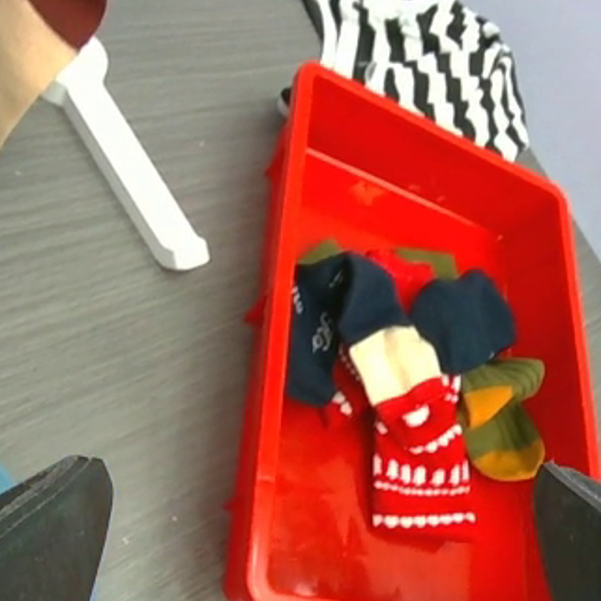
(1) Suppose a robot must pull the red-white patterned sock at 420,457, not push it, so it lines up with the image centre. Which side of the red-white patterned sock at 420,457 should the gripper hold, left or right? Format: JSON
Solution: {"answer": "left"}
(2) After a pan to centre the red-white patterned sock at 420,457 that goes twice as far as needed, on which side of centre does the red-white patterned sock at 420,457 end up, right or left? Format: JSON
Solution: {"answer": "left"}
